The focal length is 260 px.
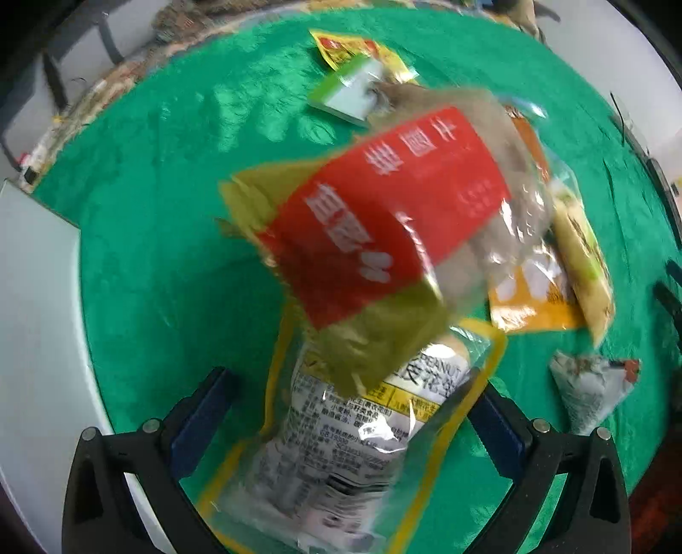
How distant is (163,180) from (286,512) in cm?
20.0

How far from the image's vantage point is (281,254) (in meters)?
0.067

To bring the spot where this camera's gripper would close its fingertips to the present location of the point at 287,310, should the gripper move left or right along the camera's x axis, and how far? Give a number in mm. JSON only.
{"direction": "left", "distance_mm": 24}

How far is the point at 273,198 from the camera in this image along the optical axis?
6.8 centimetres

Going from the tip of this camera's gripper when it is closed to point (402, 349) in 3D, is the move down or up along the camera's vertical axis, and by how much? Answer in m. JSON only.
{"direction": "up", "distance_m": 0.021}

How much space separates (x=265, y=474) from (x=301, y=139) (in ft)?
0.571

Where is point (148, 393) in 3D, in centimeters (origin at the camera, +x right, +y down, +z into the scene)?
(-10.7, 5.5, 10.7)

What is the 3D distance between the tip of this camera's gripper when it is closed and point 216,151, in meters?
0.151

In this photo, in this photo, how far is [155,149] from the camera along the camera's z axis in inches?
5.63

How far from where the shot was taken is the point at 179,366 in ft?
0.364

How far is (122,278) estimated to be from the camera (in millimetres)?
121

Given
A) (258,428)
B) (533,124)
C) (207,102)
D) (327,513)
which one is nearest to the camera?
(327,513)

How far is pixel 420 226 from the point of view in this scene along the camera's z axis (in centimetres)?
5.5

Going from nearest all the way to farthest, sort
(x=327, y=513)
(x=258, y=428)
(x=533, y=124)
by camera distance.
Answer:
(x=327, y=513) < (x=258, y=428) < (x=533, y=124)

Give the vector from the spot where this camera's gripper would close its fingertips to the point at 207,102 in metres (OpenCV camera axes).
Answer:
(-0.111, -0.190, 0.022)

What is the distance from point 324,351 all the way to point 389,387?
29 mm

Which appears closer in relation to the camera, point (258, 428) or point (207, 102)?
point (258, 428)

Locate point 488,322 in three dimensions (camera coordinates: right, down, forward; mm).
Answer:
(69, 14, 113)

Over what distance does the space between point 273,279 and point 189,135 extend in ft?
0.454

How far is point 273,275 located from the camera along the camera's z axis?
0.120 meters

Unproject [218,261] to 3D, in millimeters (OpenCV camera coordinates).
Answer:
(-64, -16, 122)

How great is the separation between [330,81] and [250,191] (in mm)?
127

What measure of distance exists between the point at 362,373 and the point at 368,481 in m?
0.047

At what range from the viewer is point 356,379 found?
0.071 metres

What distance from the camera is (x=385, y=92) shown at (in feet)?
0.404

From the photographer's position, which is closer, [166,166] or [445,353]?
[445,353]

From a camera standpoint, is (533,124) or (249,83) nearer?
(533,124)
